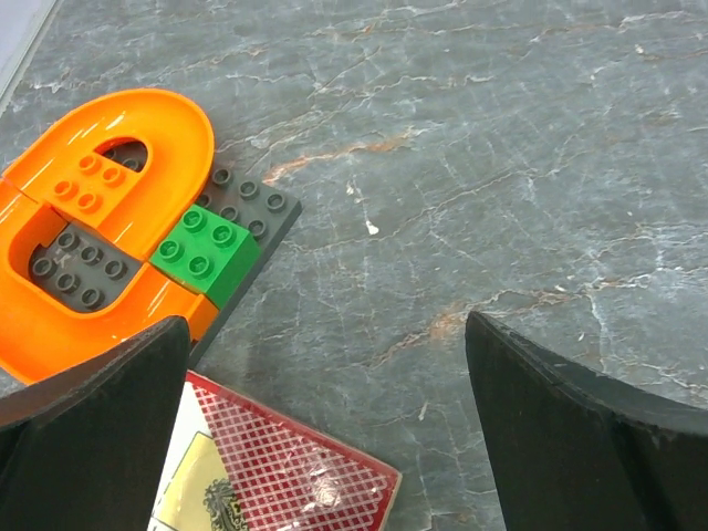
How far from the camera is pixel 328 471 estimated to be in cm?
16.1

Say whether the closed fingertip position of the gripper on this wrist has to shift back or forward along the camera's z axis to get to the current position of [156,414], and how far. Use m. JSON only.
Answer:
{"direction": "back", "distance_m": 0.031}

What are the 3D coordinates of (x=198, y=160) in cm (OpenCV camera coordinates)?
(-7.2, -4.8, 21.6)

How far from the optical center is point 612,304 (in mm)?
200

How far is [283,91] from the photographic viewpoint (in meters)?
0.267

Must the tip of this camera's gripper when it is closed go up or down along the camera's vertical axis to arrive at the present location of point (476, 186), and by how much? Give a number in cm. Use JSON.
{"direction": "up", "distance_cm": 5.7}

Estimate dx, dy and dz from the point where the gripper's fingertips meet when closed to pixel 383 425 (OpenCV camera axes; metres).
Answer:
(0.020, 0.043, 0.036)

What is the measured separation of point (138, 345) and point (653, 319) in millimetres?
191

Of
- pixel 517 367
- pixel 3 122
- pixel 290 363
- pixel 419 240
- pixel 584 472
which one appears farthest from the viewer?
pixel 3 122

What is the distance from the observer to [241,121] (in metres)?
0.260

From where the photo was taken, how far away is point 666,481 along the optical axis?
62 mm

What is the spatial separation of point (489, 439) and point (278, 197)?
0.142 m

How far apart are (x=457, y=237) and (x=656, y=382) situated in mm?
95

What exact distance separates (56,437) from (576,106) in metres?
0.260

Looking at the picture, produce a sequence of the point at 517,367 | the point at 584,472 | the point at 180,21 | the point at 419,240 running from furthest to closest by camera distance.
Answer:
the point at 180,21
the point at 419,240
the point at 517,367
the point at 584,472

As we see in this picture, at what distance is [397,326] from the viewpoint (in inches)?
7.97

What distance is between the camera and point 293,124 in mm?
256

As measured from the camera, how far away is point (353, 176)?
0.781 ft

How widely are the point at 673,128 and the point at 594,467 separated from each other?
219 millimetres

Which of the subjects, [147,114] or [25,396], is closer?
[25,396]

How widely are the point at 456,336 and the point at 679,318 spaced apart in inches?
3.50

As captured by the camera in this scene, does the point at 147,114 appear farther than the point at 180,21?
No

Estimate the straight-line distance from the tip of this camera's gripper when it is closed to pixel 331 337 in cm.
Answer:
5.4

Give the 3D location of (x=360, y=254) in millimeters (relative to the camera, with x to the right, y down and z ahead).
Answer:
(2, -5, 218)

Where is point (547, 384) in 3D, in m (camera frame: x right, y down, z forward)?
(0.038, 0.023, 0.095)

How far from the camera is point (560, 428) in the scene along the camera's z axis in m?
0.090

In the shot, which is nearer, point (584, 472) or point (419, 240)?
point (584, 472)
